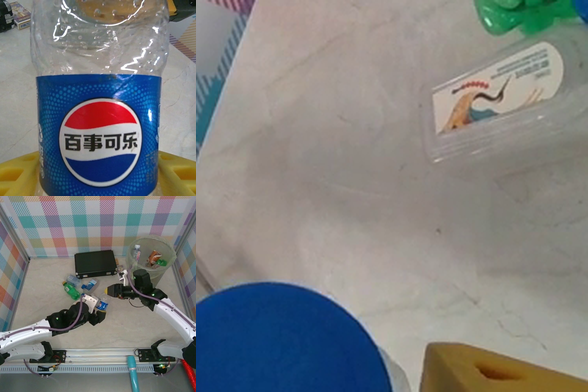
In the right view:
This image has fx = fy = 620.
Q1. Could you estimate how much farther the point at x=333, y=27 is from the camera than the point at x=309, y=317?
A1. 46.8 centimetres

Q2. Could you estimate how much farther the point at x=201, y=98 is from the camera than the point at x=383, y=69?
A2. 24.5 centimetres

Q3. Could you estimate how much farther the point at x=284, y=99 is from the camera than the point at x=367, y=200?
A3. 10.8 centimetres

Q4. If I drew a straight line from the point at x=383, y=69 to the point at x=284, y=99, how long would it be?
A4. 13.7 centimetres

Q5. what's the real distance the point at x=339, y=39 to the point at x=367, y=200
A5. 15.7 centimetres

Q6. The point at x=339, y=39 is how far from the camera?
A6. 54.5 centimetres

